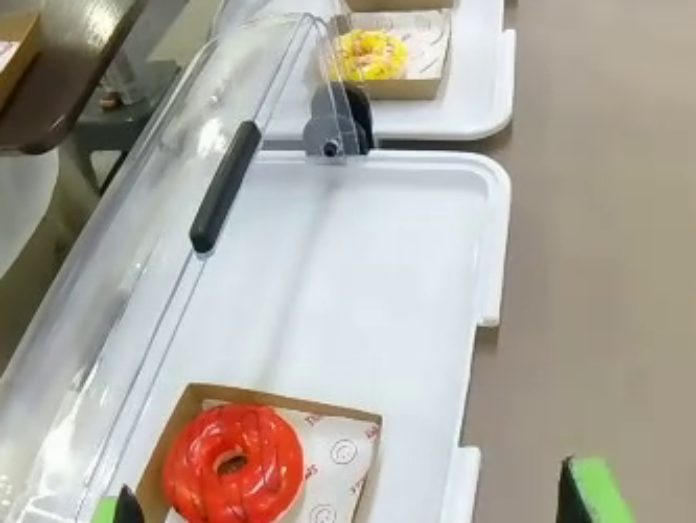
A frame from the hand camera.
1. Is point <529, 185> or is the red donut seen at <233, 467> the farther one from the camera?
point <529, 185>
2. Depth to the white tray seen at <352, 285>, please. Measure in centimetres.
60
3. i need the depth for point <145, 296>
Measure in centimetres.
37
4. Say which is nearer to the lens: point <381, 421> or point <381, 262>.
point <381, 421>
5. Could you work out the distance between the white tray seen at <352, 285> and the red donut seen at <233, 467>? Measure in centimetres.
18
